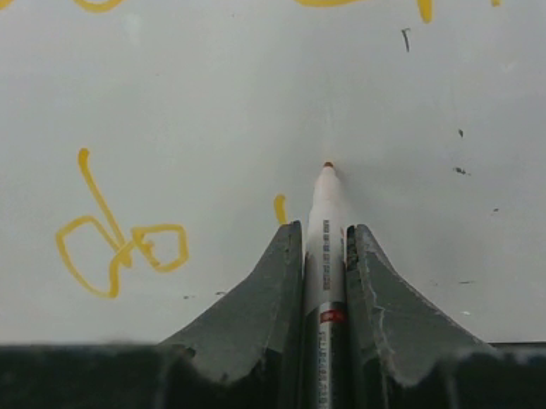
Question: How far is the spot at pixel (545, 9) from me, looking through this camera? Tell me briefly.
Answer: Roughly 176 millimeters.

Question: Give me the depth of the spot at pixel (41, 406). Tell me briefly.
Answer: Close to 35 millimeters.

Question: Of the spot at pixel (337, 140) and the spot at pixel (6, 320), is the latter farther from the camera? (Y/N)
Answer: Y

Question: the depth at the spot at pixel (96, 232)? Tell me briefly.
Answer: 244 millimeters, roughly.

